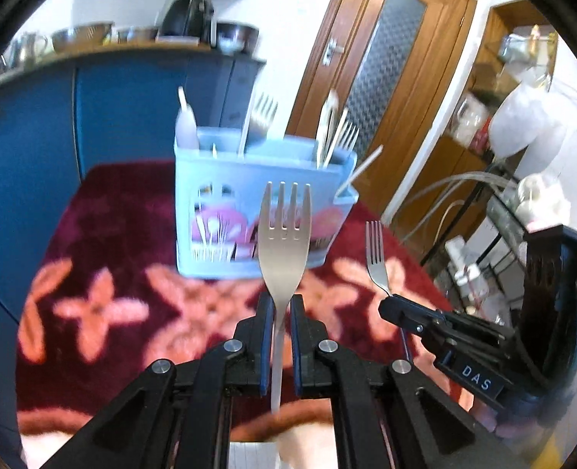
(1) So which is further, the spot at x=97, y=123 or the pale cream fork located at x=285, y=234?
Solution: It would be the spot at x=97, y=123.
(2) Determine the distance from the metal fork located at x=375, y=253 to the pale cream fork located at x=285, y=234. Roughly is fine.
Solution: My estimate is 94 mm.
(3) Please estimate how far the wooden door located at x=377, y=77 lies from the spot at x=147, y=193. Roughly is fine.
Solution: Approximately 1452 mm.
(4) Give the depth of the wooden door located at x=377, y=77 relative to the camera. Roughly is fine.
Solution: It's 1148 mm away.
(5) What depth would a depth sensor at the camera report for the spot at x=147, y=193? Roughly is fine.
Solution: Its depth is about 316 mm.
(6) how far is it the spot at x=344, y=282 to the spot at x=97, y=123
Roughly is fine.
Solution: It comes to 661 mm.
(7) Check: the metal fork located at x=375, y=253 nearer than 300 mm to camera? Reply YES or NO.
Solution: YES
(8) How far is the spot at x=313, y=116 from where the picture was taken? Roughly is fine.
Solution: About 1393 mm.
